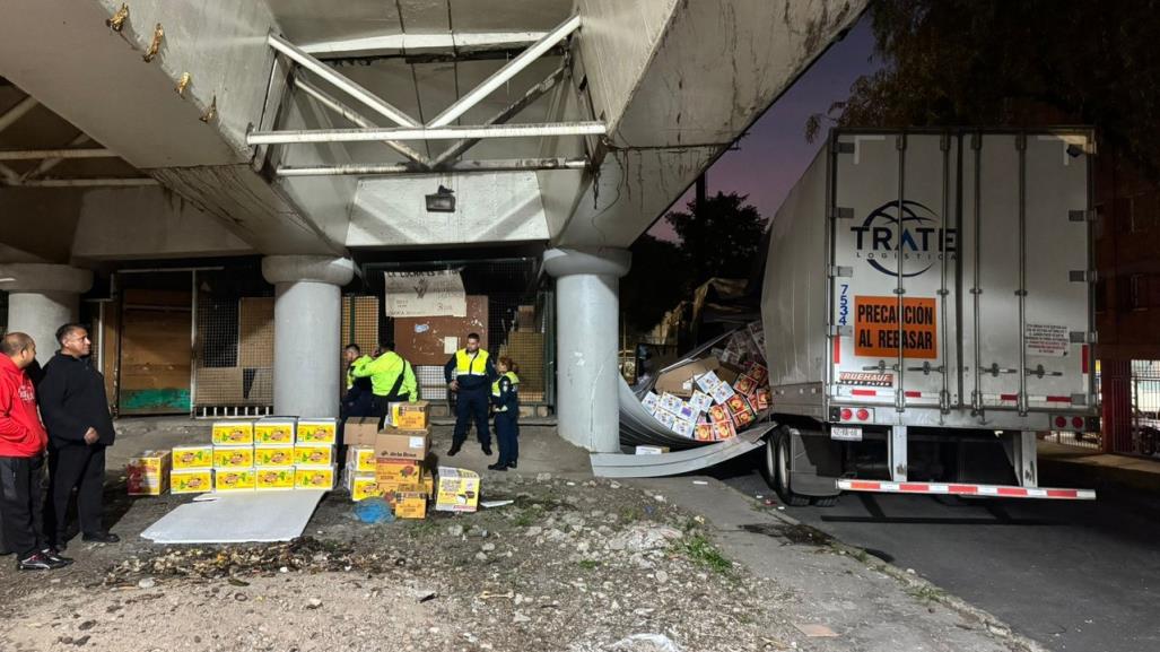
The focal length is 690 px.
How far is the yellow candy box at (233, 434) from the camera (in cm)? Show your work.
Edge pixels: (212, 433), (253, 432)
Real size ≈ 44.3 cm
Size in pixels = √((253 - 212)² + (433 - 432)²) = 41 px
Distance = focal length × real size / size in pixels = 690 × 44.3 / 41 = 745.5 cm
